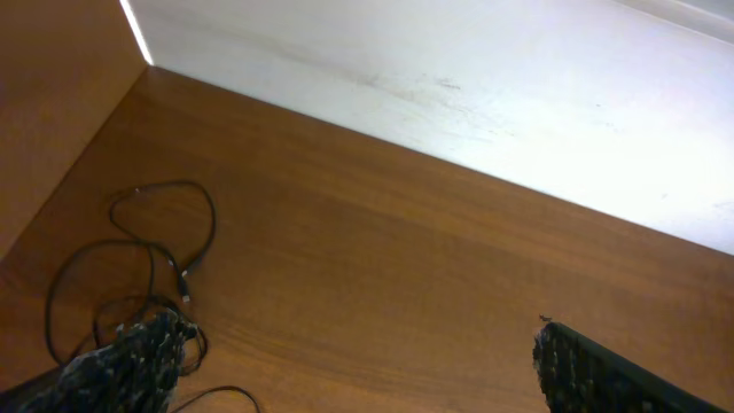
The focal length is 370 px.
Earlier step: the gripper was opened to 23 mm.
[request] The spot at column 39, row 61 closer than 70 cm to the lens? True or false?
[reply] True.
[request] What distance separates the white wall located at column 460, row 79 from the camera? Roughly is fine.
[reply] Around 56 cm.
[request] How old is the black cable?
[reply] Can't tell from the photo.
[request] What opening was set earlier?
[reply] 23 mm.
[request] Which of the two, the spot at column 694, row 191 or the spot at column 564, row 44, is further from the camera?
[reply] The spot at column 694, row 191.
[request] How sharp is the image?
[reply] Slightly soft and grainy.
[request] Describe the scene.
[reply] A brown, wood-look surface meets a white wall with some scuff marks. A thin black cable lies loosely coiled on the left. Two dark, textured gripper fingers reach in from the bottom edge.
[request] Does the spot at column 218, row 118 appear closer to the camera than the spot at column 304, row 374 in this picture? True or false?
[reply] False.
